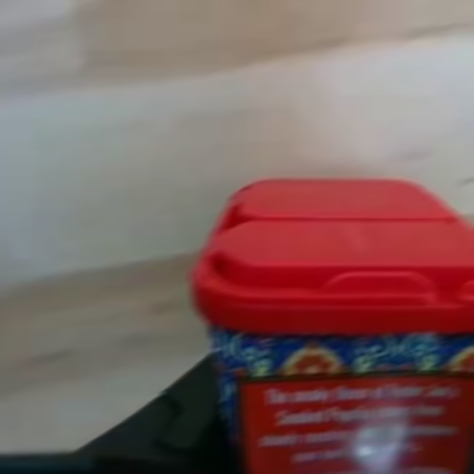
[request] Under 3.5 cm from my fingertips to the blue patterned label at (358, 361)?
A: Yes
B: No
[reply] B
